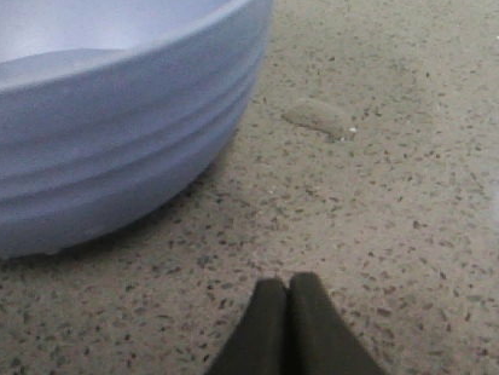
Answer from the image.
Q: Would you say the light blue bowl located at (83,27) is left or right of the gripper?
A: Left for the light blue bowl located at (83,27).
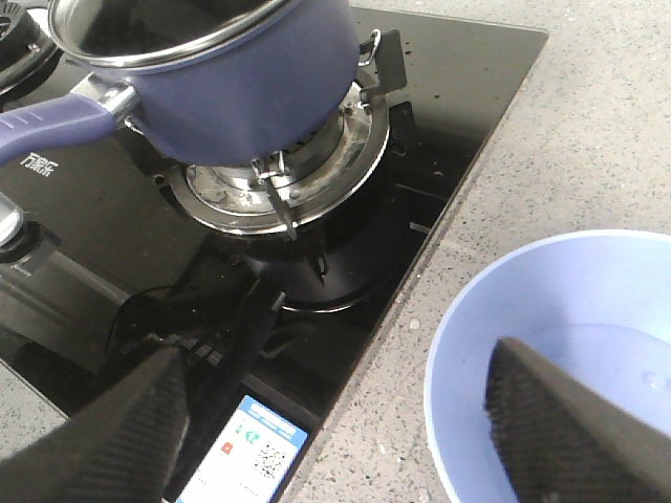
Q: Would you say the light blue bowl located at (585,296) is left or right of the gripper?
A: Right for the light blue bowl located at (585,296).
